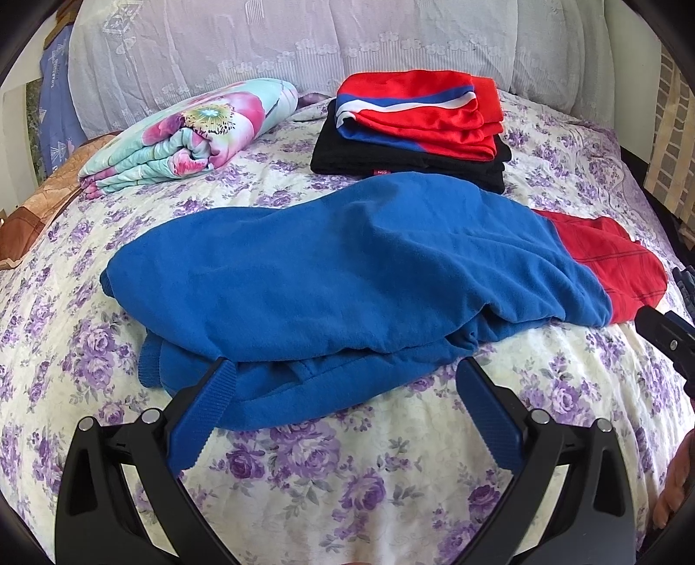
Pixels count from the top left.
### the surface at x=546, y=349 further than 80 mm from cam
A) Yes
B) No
A) Yes

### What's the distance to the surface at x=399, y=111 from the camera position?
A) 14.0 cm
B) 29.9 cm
B) 29.9 cm

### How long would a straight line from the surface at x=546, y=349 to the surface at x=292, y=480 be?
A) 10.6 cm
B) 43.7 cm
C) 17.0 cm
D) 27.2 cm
C) 17.0 cm

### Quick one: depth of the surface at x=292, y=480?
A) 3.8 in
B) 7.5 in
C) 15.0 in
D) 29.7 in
A) 3.8 in

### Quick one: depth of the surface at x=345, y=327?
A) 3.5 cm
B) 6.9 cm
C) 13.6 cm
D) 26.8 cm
C) 13.6 cm

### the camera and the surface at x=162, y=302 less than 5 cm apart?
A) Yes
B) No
B) No

